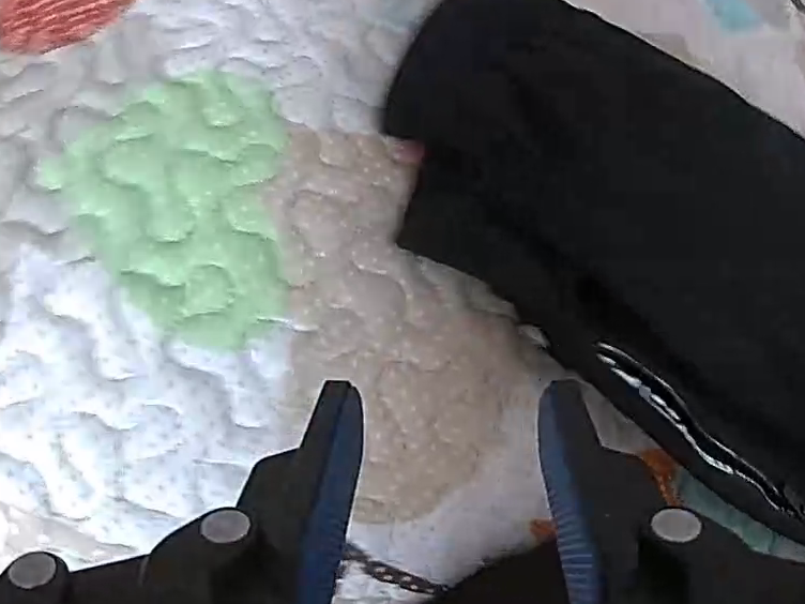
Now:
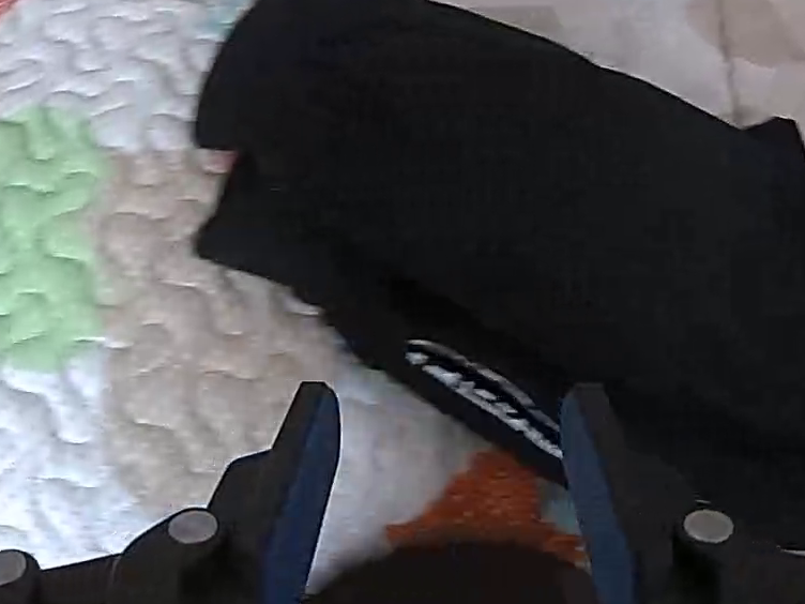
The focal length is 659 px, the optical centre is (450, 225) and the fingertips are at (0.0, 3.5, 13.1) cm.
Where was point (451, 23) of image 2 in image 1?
[614, 41]
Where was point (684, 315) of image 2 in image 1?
[790, 342]
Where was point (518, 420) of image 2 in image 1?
[682, 426]
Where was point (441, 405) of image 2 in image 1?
[625, 409]
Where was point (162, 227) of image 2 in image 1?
[351, 210]
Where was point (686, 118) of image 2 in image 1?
out of view
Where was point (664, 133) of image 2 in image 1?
[784, 168]
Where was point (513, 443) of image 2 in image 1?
[679, 448]
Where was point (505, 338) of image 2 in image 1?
[677, 349]
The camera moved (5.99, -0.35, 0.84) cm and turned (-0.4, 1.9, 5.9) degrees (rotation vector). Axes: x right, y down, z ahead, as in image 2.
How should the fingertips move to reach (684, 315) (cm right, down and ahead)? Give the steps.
Match in image 1: (790, 342)
Lens distortion: too large to triangulate
Depth by eye ≈ 24.0 cm
Right of the camera ≈ 9.0 cm
Down from the camera ≈ 3.5 cm
From the fingertips = (right, down, depth) − fingertips = (9.0, 3.5, 24.0) − (0.0, 3.5, 13.1) = (9.0, 0.0, 10.9) cm
Would closing now pinch that exact spot? no
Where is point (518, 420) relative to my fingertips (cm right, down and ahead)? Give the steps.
Match in image 1: (682, 426)
Lens distortion: too large to triangulate
Depth by eye ≈ 22.1 cm
Right of the camera ≈ 2.4 cm
Down from the camera ≈ 6.8 cm
From the fingertips = (right, down, depth) − fingertips = (2.4, 6.8, 22.1) − (0.0, 3.5, 13.1) = (2.4, 3.3, 9.0) cm
Would closing now pinch that exact spot? no
